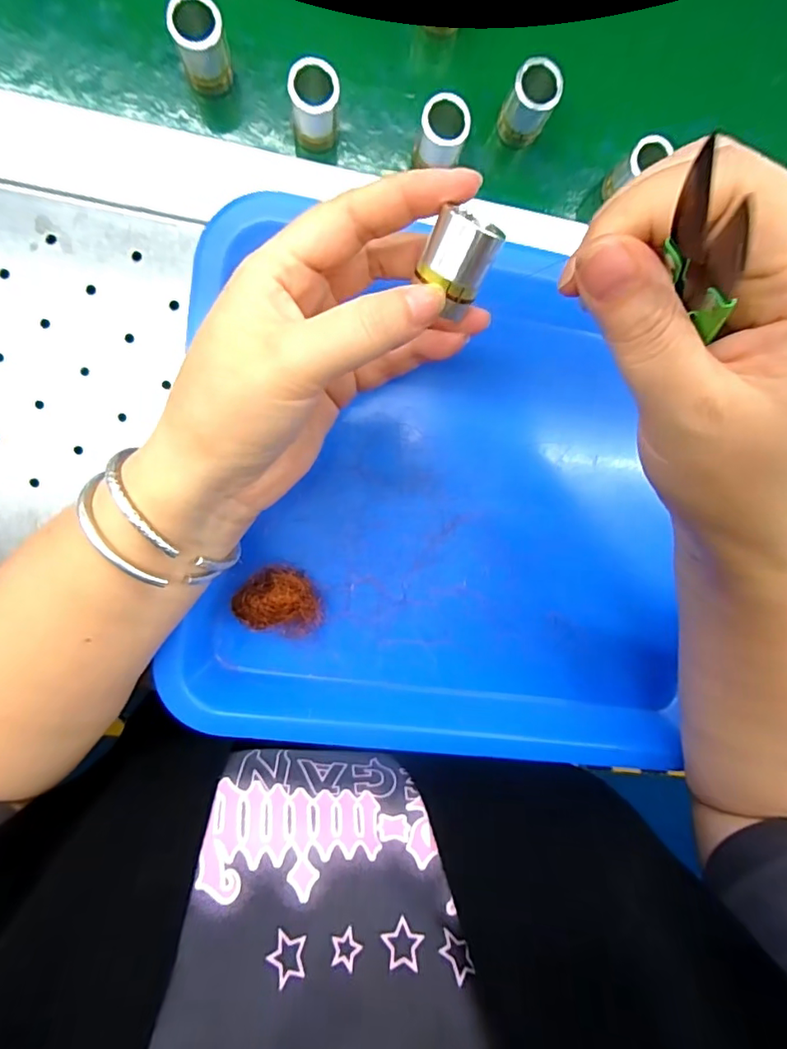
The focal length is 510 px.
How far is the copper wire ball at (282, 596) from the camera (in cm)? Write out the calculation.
Edge pixels: (231, 602), (322, 602)
Physical size ≈ 4.8 cm
Apparent size = 322 − 231 = 91 px
Depth = focal length × physical size ÷ apparent size = 510 × 4.8 ÷ 91 = 26.9 cm
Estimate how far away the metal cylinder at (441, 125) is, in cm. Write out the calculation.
Edge pixels: (451, 92), (435, 168)
Physical size ≈ 3.8 cm
Apparent size = √((451 − 435)² + (168 − 92)²) = 78 px
Depth = focal length × physical size ÷ apparent size = 510 × 3.8 ÷ 78 = 24.8 cm
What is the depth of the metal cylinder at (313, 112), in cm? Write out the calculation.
Edge pixels: (312, 56), (312, 155)
Physical size ≈ 4.7 cm
Apparent size = 155 − 56 = 99 px
Depth = focal length × physical size ÷ apparent size = 510 × 4.7 ÷ 99 = 24.2 cm
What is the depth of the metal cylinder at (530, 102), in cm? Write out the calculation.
Edge pixels: (550, 59), (511, 147)
Physical size ≈ 4.8 cm
Apparent size = √((550 − 511)² + (147 − 59)²) = 96 px
Depth = focal length × physical size ÷ apparent size = 510 × 4.8 ÷ 96 = 25.5 cm
